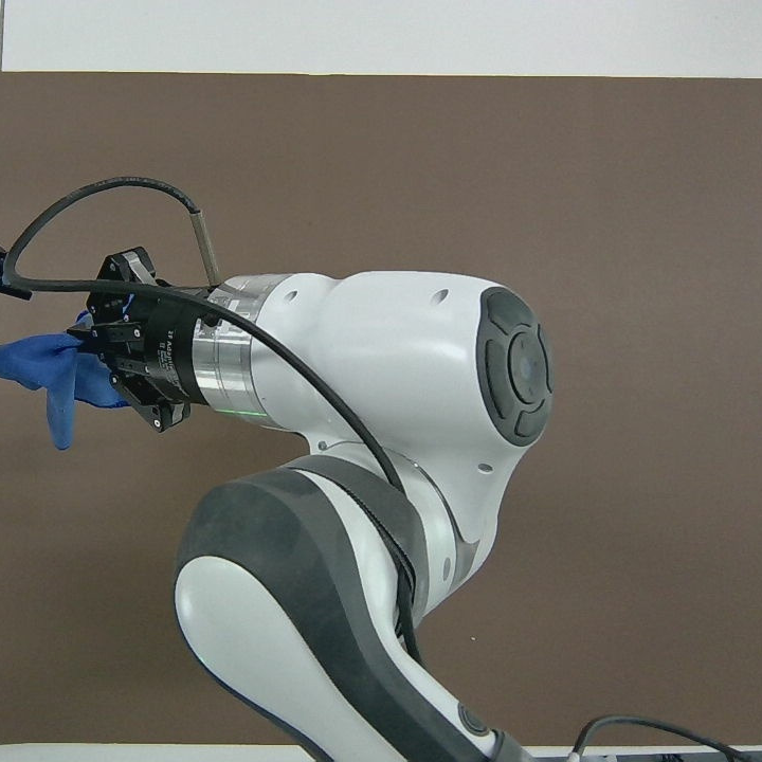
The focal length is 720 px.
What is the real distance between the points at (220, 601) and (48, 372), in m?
0.288
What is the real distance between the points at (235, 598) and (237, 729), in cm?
61.2
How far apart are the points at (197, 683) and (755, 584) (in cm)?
65.1
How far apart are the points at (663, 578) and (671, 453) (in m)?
0.144
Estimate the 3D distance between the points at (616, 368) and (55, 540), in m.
0.685
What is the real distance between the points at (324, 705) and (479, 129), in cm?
77.5
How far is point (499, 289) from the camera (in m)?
0.324
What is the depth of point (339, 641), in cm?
27.5
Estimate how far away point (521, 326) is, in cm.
31.9
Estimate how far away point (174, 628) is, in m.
0.822
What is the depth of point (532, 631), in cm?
82.3
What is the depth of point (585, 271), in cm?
87.5
